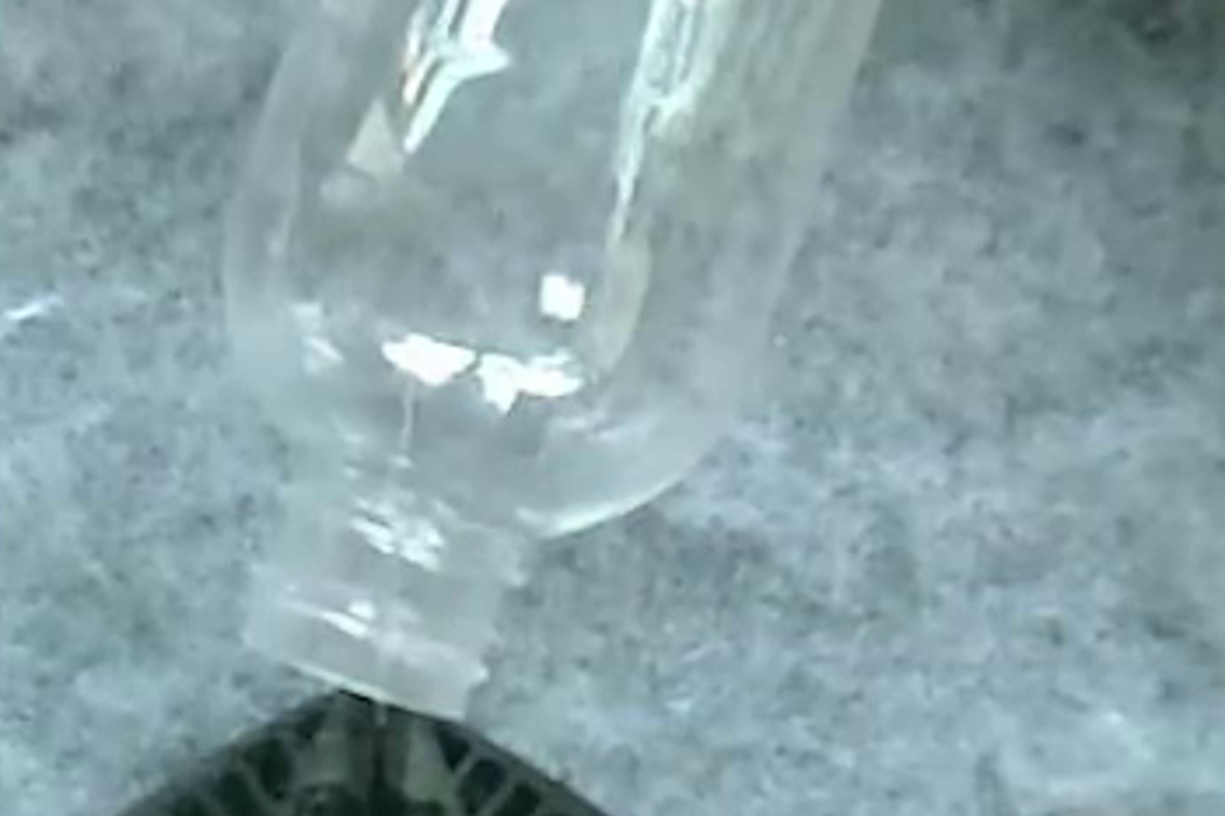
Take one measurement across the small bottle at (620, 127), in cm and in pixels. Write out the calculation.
Actual span: about 4.9 cm
Edges: (317, 24), (811, 192)
Apparent span = sqrt((811 - 317)^2 + (192 - 24)^2) = 522 px
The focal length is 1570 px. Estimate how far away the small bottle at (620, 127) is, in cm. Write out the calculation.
Depth = focal length * actual span / apparent span = 1570 * 4.9 / 522 = 14.7 cm
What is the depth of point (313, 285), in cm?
14.5
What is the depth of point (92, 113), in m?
0.15
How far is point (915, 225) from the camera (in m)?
0.14
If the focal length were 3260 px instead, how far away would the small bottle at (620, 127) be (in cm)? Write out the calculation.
Depth = focal length * actual span / apparent span = 3260 * 4.9 / 522 = 30.6 cm
